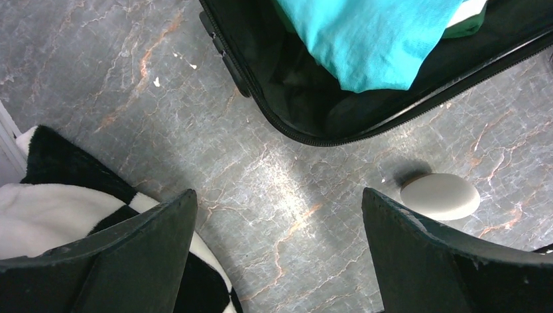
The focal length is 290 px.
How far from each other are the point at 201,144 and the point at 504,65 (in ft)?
0.970

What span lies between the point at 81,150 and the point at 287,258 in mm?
286

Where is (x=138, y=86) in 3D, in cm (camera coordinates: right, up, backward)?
(-16.2, 8.2, -33.7)

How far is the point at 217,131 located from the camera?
1.116ft

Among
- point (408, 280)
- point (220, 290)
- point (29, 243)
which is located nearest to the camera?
point (408, 280)

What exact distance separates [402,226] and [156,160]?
0.318m

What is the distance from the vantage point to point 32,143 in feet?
1.085

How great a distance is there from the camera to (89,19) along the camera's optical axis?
1.072 ft

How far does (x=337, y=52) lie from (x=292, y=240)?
0.233 meters

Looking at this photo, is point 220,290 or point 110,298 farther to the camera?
point 220,290

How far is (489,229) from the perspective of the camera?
33.9 cm

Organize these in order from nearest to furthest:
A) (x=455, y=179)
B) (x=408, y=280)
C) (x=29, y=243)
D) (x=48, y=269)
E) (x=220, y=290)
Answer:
(x=48, y=269)
(x=408, y=280)
(x=29, y=243)
(x=455, y=179)
(x=220, y=290)

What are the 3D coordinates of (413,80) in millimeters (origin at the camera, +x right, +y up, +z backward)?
(101, 56, -209)

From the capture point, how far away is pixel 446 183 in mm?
279

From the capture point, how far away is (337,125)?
24.6 cm

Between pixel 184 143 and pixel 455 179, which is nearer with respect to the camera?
pixel 455 179

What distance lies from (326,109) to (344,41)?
72 mm

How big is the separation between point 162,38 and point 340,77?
0.710 ft

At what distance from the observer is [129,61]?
332 mm

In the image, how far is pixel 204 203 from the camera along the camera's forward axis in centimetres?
35.7

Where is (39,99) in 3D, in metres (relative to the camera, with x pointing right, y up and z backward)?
(-0.285, 0.069, -0.347)

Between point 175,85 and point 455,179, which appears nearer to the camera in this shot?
point 455,179

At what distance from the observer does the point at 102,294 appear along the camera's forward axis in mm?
72
